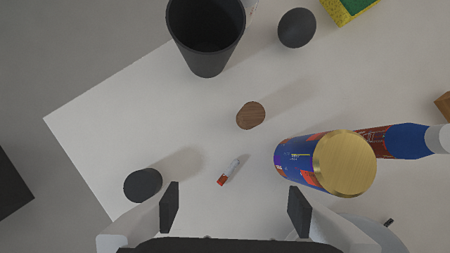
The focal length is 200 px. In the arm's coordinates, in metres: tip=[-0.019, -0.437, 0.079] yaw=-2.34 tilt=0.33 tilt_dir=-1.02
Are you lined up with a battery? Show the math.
Battery: at (228, 172)
Spot straight below the gripper: (223, 180)
Gap right in the picture ≈ 0.007 m
Gap up in the picture ≈ 0.011 m
Picture right, in the arm's axes = (cos(yaw), sin(yaw)) = (cos(-2.34), sin(-2.34)) = (-0.696, -0.718)
Picture up, in the arm's axes = (-sin(yaw), cos(yaw)) = (0.718, -0.696)
Move = gap right · picture right + gap up · picture up = 0.007 · (-0.696, -0.718) + 0.011 · (0.718, -0.696) = (0.003, -0.013) m
New position = tip + move = (-0.019, -0.437) + (0.003, -0.013) = (-0.016, -0.450) m
Distance to move = √(0.003² + (-0.013)²) = 0.013 m
Lined up (within 0.02 m)? 0.013 < 0.02, so yes
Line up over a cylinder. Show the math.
Cylinder: at (250, 115)
Spot straight below the gripper: (223, 180)
Gap right in the picture ≈ 0.030 m
Gap up in the picture ≈ 0.089 m
Picture right, in the arm's axes = (cos(yaw), sin(yaw)) = (cos(-2.34), sin(-2.34)) = (-0.696, -0.718)
Picture up, in the arm's axes = (-sin(yaw), cos(yaw)) = (0.718, -0.696)
Move = gap right · picture right + gap up · picture up = 0.030 · (-0.696, -0.718) + 0.089 · (0.718, -0.696) = (0.043, -0.083) m
New position = tip + move = (-0.019, -0.437) + (0.043, -0.083) = (0.024, -0.520) m
Distance to move = √(0.043² + (-0.083)²) = 0.093 m
Lined up before moving (within 0.02 m)? 0.093 ≥ 0.02, so no
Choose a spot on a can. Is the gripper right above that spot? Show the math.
Can: at (328, 162)
Spot straight below the gripper: (223, 180)
Gap right in the picture ≈ 0.089 m
Gap up in the picture ≈ 0.033 m
Picture right, in the arm's axes = (cos(yaw), sin(yaw)) = (cos(-2.34), sin(-2.34)) = (-0.696, -0.718)
Picture up, in the arm's axes = (-sin(yaw), cos(yaw)) = (0.718, -0.696)
Move = gap right · picture right + gap up · picture up = 0.089 · (-0.696, -0.718) + 0.033 · (0.718, -0.696) = (-0.038, -0.087) m
New position = tip + move = (-0.019, -0.437) + (-0.038, -0.087) = (-0.057, -0.524) m
Distance to move = √((-0.038)² + (-0.087)²) = 0.095 m
Lined up (within 0.02 m)? 0.095 ≥ 0.02, so no
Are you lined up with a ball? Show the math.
Ball: at (297, 27)
Spot straight below the gripper: (223, 180)
Gap right in the picture ≈ 0.093 m
Gap up in the picture ≈ 0.218 m
Picture right, in the arm's axes = (cos(yaw), sin(yaw)) = (cos(-2.34), sin(-2.34)) = (-0.696, -0.718)
Picture up, in the arm's axes = (-sin(yaw), cos(yaw)) = (0.718, -0.696)
Move = gap right · picture right + gap up · picture up = 0.093 · (-0.696, -0.718) + 0.218 · (0.718, -0.696) = (0.092, -0.219) m
New position = tip + move = (-0.019, -0.437) + (0.092, -0.219) = (0.073, -0.656) m
Distance to move = √(0.092² + (-0.219)²) = 0.238 m
Lined up (within 0.02 m)? 0.238 ≥ 0.02, so no
